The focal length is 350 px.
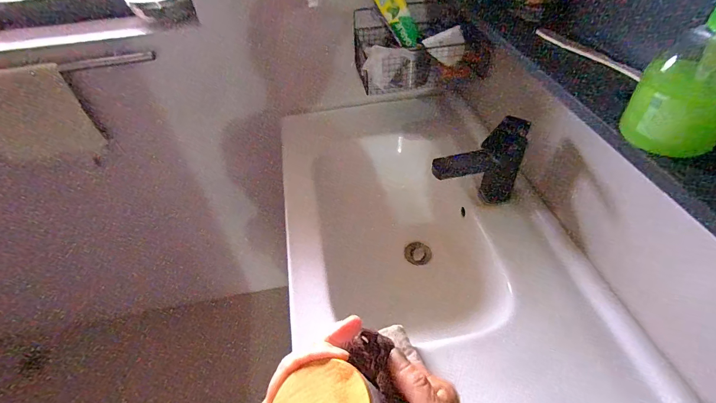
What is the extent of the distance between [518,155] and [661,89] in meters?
0.333

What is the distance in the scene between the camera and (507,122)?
0.614 meters

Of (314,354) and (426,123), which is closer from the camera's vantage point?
(314,354)

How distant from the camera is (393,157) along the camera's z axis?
90.1cm

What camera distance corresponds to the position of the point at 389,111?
0.906 metres

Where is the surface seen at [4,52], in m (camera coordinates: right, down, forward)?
(-0.769, -0.323, 0.770)

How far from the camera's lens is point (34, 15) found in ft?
2.539

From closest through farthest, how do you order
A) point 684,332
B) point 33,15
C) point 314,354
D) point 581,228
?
point 314,354
point 684,332
point 581,228
point 33,15

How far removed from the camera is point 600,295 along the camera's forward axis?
0.530 m

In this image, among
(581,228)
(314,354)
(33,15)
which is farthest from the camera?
(33,15)

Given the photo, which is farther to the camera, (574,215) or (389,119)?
(389,119)

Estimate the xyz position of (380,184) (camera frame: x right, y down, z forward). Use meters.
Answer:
(0.057, -0.044, 0.893)

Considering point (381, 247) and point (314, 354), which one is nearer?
point (314, 354)

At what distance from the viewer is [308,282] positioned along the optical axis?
0.584 meters

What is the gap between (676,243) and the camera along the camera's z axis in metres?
0.458

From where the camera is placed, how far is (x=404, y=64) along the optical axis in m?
0.758

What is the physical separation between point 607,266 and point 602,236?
0.045 m

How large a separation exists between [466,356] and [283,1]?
823 millimetres

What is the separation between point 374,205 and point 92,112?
0.727m

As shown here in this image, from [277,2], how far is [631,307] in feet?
2.942

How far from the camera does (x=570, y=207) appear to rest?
0.604m

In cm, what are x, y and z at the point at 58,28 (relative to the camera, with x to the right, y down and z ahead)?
(-69.3, -39.9, 81.8)

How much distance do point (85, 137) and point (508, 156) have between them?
3.252 ft
